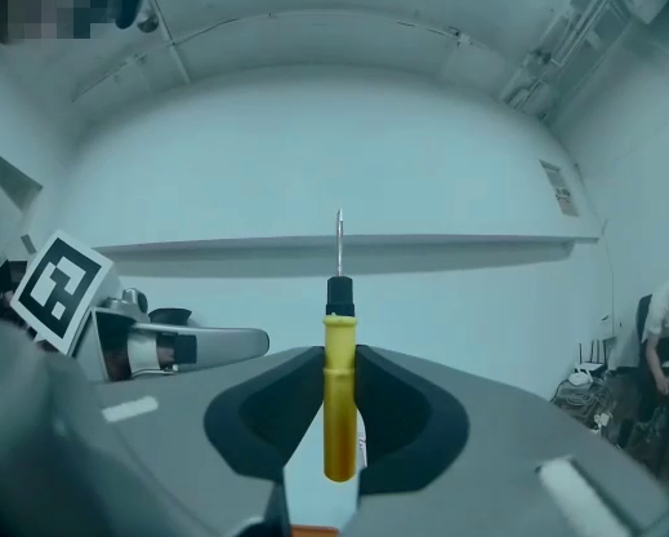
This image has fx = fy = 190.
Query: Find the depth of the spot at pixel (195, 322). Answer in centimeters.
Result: The spot at pixel (195, 322) sits about 91.5 centimeters away.
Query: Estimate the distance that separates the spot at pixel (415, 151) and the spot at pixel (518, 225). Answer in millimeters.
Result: Close to 806 millimeters.
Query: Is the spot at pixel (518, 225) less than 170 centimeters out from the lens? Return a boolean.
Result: true
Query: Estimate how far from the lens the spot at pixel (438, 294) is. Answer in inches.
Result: The spot at pixel (438, 294) sits about 38.2 inches away.
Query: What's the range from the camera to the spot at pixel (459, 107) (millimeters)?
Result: Around 1121 millimeters.
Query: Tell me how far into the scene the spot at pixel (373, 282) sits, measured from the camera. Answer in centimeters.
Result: It's roughly 98.1 centimeters from the lens.
